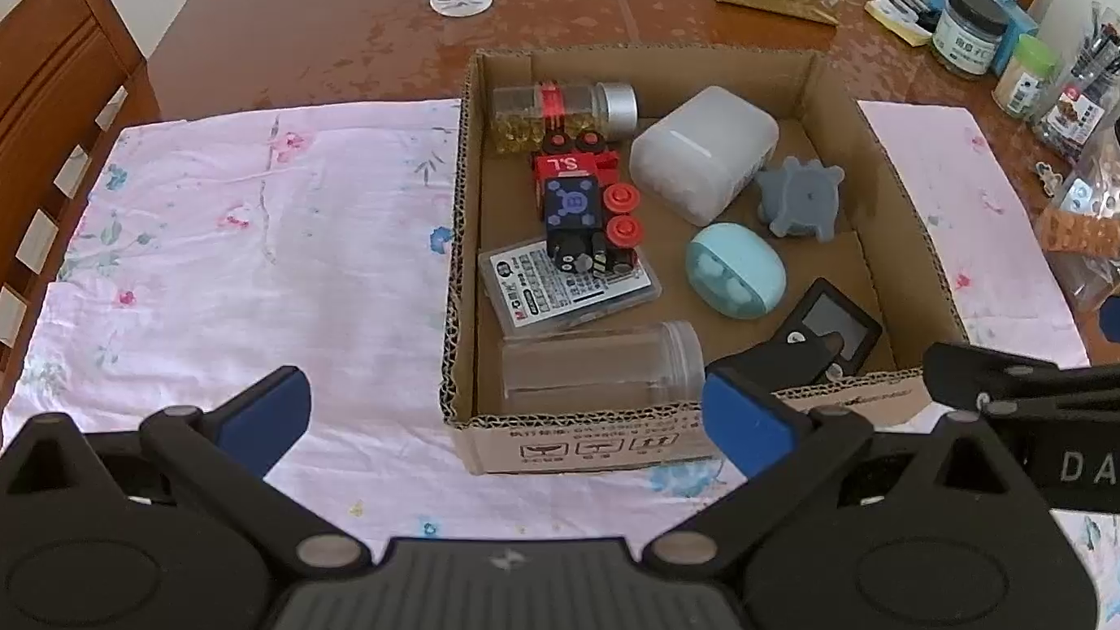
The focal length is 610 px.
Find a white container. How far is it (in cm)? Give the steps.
Position in the image: (701, 154)
Edges: (665, 116), (745, 185)
Size in pixels = √((745 − 665)² + (185 − 116)²) = 106 px
Real size ≈ 6.4 cm
Depth = focal length × real size ÷ size in pixels = 610 × 6.4 ÷ 106 = 36.8 cm
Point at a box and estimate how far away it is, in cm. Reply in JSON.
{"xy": [881, 260], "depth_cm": 31.2}
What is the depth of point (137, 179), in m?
0.41
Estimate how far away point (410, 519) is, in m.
0.27
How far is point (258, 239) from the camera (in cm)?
37.3
